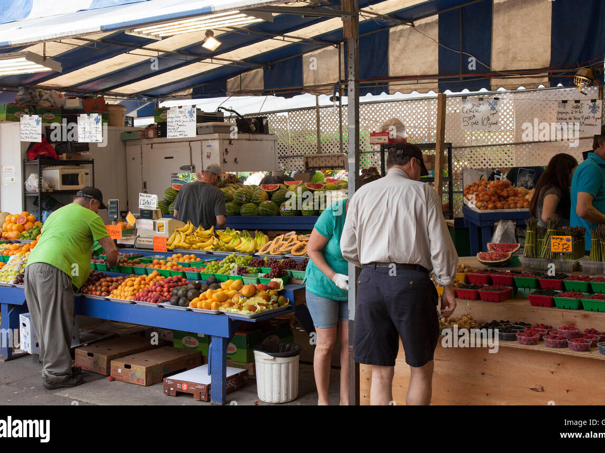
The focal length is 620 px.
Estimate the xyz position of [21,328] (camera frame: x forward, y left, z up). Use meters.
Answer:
(6.12, 2.76, -1.01)

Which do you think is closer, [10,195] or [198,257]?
[198,257]

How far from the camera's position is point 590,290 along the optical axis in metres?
4.12

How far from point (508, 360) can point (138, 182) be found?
30.0 feet

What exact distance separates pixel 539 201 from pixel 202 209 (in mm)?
3933

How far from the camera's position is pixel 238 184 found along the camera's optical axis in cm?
954

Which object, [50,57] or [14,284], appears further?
[50,57]

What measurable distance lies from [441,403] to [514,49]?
20.9 feet

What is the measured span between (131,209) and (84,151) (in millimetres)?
1578

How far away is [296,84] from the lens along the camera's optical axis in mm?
11074

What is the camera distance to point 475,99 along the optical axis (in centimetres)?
716

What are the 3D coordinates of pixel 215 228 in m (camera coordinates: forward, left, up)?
(7.68, 1.08, -0.03)

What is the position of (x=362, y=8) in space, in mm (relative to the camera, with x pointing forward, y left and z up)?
(8736, -857, 3096)

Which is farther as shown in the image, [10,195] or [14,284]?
[10,195]

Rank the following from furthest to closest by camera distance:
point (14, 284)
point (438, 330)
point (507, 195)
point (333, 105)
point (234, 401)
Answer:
point (333, 105)
point (507, 195)
point (14, 284)
point (234, 401)
point (438, 330)

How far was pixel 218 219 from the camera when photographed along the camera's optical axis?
24.4ft

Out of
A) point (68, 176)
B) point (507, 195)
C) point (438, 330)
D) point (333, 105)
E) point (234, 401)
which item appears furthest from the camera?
point (333, 105)

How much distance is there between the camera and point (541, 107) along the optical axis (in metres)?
10.9

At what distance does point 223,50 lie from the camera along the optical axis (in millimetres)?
10166

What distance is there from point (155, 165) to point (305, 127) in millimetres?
3351

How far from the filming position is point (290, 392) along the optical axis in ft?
16.2

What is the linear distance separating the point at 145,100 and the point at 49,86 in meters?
2.23

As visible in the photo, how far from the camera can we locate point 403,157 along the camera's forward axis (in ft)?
11.6
